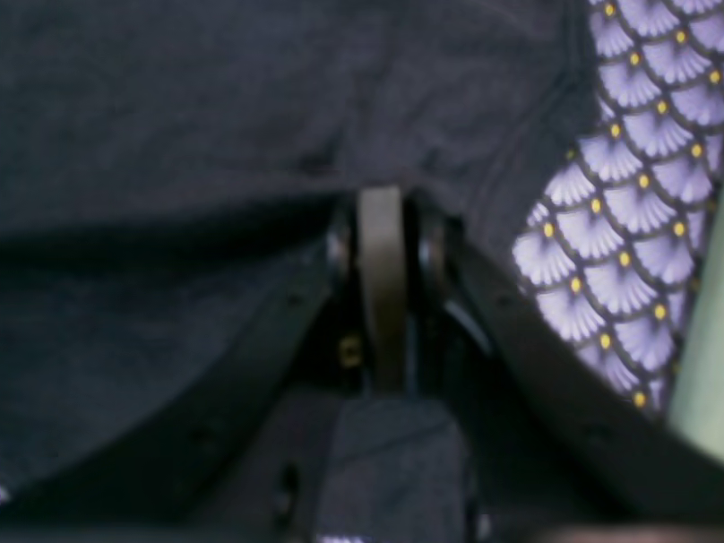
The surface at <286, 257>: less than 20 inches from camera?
Yes
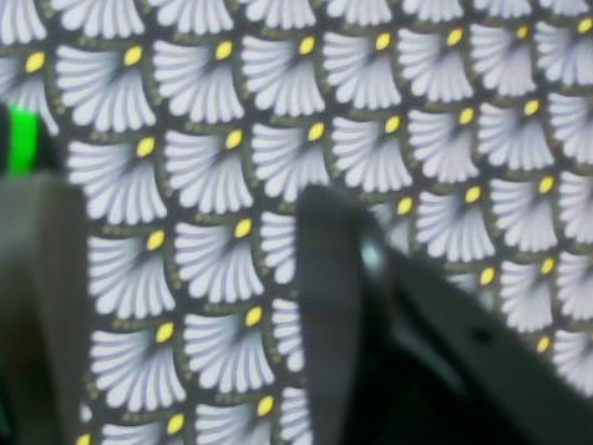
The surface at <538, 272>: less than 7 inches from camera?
No
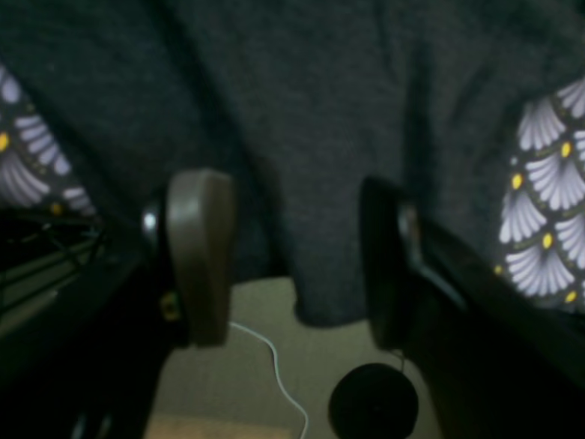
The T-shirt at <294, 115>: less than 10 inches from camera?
Yes
